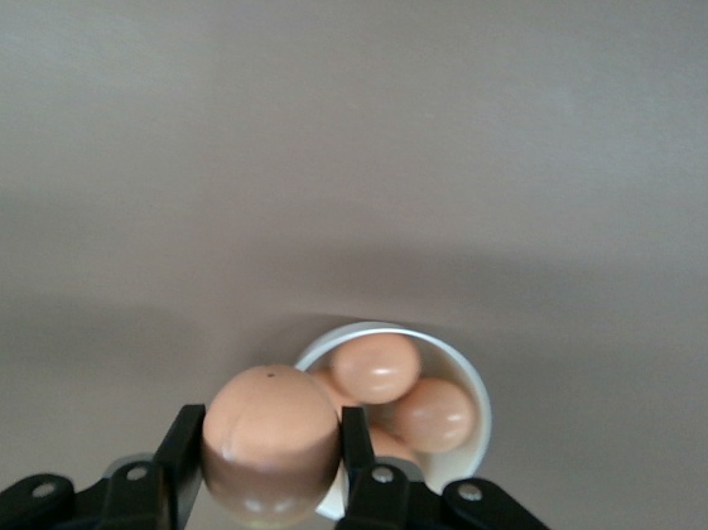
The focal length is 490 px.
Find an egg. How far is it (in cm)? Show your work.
Location: (271, 439)
Edges: (270, 365), (270, 529)
Apparent span = 529 - 365 = 164 px
Physical span ~ 4.7 cm
Distance from the camera = focal length * physical span / apparent span = 490 * 4.7 / 164 = 14.0 cm
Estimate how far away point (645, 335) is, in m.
0.312
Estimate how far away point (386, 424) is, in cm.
28.6
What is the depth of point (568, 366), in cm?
31.4
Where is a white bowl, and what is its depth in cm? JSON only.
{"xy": [443, 361], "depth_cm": 28.3}
